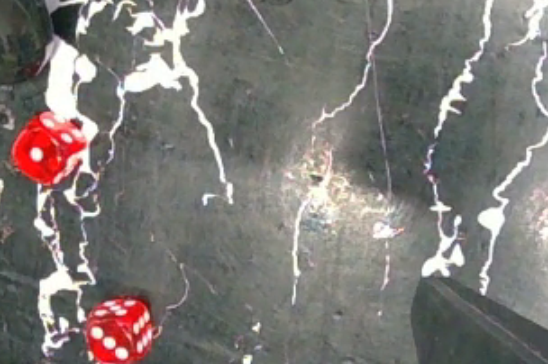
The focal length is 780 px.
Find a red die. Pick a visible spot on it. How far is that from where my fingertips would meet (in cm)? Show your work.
Where the fingertips would meet: pixel (161, 285), depth ≈ 14.9 cm
Red die: pixel (119, 323), depth ≈ 25.8 cm
Forward = object depth - fingertip depth = 25.8 - 14.9 = 10.9 cm
Right of the fingertips ≈ -2.0 cm
Down from the fingertips ≈ 2.6 cm
Total distance = √(forward² + right² + down²) = √(10.9² + (-2.0)² + 2.6²) = 11.4 cm
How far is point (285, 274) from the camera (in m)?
0.255
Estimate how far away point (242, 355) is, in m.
0.267
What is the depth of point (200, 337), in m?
0.270
